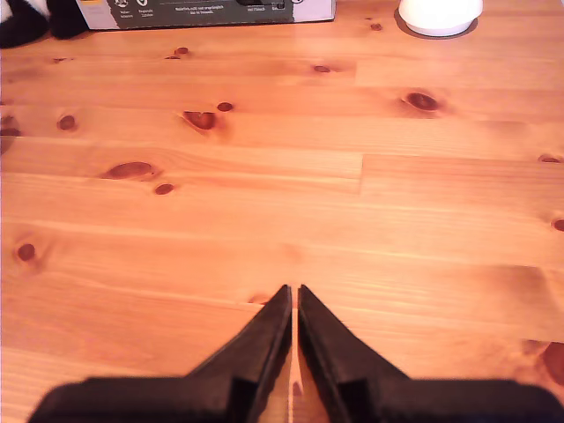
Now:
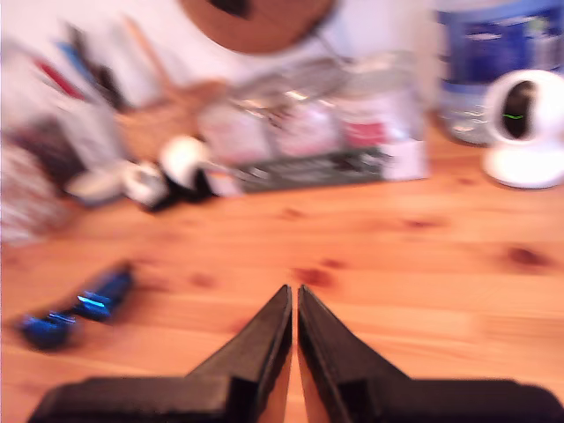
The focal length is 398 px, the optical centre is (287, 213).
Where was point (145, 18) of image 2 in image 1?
out of view
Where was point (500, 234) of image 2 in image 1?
[404, 81]
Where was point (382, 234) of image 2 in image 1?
[284, 78]
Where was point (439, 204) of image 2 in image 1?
[347, 48]
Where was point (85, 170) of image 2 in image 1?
out of view
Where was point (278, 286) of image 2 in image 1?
[164, 130]
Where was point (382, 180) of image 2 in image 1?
[290, 19]
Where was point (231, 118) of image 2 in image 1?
out of view
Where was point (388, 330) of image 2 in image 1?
[283, 172]
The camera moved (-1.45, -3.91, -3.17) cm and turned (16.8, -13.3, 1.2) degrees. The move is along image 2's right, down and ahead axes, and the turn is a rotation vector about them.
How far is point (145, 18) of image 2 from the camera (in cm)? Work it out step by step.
In image 1: out of view, so can't triangulate
Depth ≈ 76.8 cm
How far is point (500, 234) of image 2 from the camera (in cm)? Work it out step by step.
In image 1: (404, 81)
Lens distortion: small
Corrected for the turn = (404, 81) rotated by (-16.8, 13.3, -1.2) degrees = (502, 193)
Parallax in y = 193 - 234 = -41 px
Pixels from centre = 193 - 213 = -20 px
Depth = (focal length * move down - pixels from centre * move ahead) / parallax = (398 * (-3.91) - (-20) * (-3.17)) / (-41) = (-1556.18 - 63.4) / (-41) = -1619.58 / (-41) = 39.5 cm
